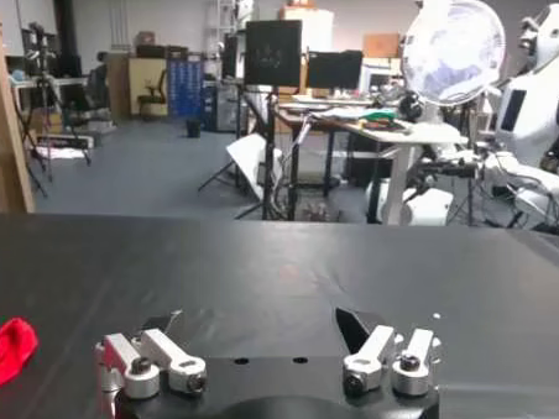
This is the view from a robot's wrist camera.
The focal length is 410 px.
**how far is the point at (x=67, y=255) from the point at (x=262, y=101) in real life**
345.0 centimeters

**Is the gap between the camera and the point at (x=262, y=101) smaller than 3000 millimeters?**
Nope

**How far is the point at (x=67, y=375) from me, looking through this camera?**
30.9 centimeters

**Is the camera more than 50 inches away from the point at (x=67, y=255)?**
Nope

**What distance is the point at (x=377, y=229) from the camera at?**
64.0 centimeters

